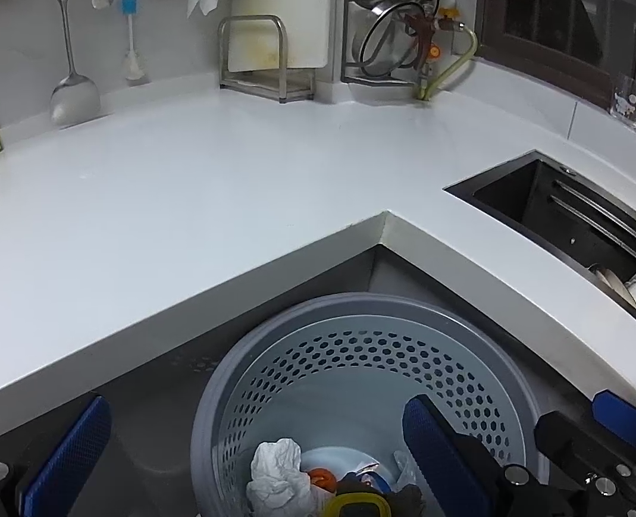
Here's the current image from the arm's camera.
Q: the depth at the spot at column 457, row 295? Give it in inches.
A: around 12.4 inches
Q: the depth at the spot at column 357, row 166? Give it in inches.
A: around 15.6 inches
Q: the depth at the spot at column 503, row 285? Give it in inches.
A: around 10.1 inches
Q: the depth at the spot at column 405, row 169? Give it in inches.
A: around 16.1 inches
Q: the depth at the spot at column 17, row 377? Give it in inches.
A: around 5.5 inches
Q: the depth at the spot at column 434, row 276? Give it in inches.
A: around 12.2 inches
